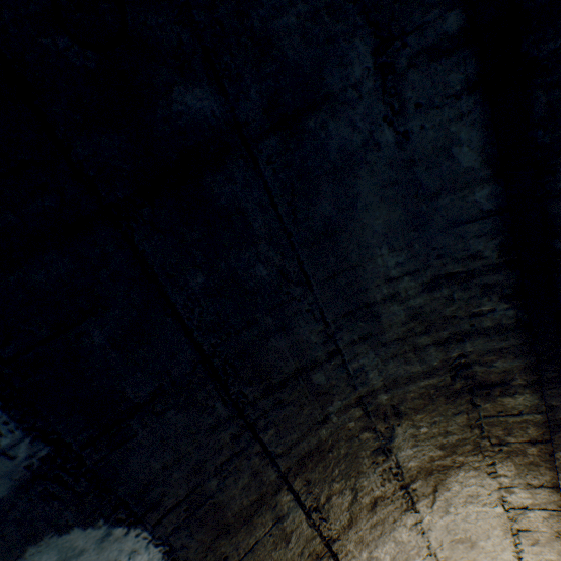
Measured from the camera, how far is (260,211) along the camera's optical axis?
30.0 inches

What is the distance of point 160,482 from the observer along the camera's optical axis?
772 millimetres

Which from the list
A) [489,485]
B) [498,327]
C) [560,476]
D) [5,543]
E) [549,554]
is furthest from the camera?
[549,554]

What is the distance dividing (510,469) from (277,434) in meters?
0.84

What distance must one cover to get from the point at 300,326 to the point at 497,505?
1087 millimetres

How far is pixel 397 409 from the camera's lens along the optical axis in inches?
40.1

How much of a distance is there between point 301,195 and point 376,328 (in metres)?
0.43

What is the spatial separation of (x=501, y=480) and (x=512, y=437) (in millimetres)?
228

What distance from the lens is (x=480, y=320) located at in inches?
34.3

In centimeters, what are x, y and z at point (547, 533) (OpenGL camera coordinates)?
(100, -95, -119)

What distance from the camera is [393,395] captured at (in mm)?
1000

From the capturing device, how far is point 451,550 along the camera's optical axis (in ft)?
4.23

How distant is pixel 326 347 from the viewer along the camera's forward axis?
0.90 metres

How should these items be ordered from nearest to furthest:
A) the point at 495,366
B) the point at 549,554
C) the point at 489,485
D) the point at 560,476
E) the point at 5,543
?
1. the point at 5,543
2. the point at 495,366
3. the point at 560,476
4. the point at 489,485
5. the point at 549,554

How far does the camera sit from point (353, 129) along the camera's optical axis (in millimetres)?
721

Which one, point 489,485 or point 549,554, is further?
point 549,554

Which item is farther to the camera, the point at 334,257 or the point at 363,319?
the point at 363,319

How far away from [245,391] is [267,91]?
0.71 meters

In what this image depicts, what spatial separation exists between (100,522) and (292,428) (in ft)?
1.64

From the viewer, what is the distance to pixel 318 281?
2.76 ft

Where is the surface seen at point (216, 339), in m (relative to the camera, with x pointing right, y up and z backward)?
(-0.16, -0.15, -0.79)

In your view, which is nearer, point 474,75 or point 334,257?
point 474,75

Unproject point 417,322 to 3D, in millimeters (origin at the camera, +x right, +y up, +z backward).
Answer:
(382, -118, -901)
